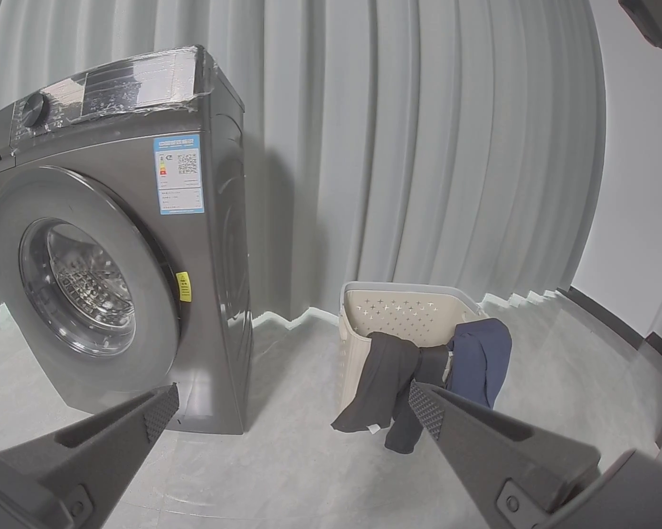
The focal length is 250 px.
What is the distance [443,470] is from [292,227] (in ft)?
2.922

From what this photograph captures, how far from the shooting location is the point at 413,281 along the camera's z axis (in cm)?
114.8

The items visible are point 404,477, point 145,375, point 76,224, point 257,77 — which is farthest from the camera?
point 257,77

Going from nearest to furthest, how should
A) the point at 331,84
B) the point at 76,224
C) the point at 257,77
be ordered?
the point at 76,224 → the point at 257,77 → the point at 331,84

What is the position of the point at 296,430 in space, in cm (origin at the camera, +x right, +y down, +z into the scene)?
(-8.2, 46.0, 60.2)

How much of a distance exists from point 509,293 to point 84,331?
1850mm

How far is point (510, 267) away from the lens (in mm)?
1269

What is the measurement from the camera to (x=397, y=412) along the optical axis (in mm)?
500

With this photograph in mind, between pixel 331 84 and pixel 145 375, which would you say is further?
pixel 331 84

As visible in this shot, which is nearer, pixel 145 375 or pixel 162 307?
pixel 162 307

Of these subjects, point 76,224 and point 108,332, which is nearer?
point 76,224

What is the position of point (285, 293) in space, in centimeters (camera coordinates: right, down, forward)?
(-18.9, 12.4, 101.4)

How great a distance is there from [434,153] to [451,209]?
0.276 meters

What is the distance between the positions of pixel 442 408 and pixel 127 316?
1.732ft

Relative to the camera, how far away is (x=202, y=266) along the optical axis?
34.2 centimetres

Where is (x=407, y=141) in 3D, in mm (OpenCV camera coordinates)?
(292, -446, 847)

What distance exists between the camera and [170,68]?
0.221 metres

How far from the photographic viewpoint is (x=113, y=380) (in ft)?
1.176

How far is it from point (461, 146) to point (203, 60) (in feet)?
3.479

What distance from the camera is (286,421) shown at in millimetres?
625

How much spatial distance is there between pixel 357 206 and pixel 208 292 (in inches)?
26.39

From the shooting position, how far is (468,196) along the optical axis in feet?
3.372

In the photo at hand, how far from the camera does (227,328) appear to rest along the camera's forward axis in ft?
1.384
